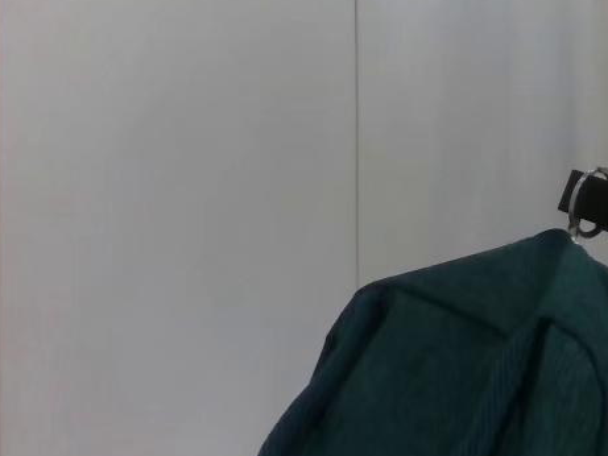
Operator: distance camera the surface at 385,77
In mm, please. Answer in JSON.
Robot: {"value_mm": 793}
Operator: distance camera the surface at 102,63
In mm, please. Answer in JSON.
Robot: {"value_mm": 516}
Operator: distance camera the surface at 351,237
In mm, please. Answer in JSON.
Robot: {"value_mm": 747}
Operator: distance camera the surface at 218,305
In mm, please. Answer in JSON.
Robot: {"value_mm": 605}
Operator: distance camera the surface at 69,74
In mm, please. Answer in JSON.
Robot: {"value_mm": 497}
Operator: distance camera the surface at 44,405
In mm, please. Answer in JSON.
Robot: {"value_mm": 486}
